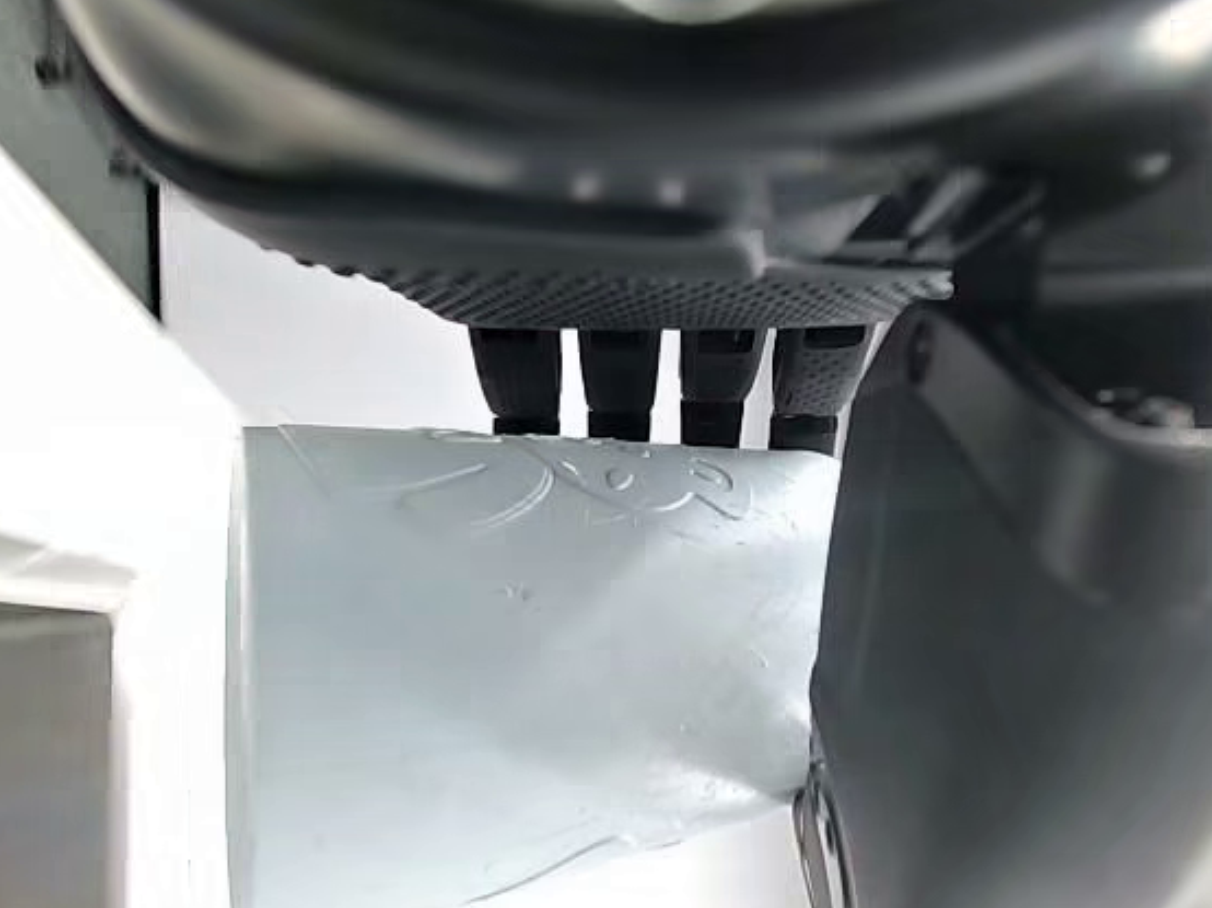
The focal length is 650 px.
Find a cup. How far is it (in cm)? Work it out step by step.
Position in the image: (502, 672)
Edge pixels: (518, 886), (537, 438)
Size in pixels = √((537 - 518)² + (886 - 438)²) = 448 px
Physical size ≈ 6.1 cm
Depth = focal length × physical size / size in pixels = 650 × 6.1 / 448 = 8.9 cm
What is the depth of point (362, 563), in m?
0.081
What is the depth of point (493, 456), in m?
0.096
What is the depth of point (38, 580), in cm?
25.2
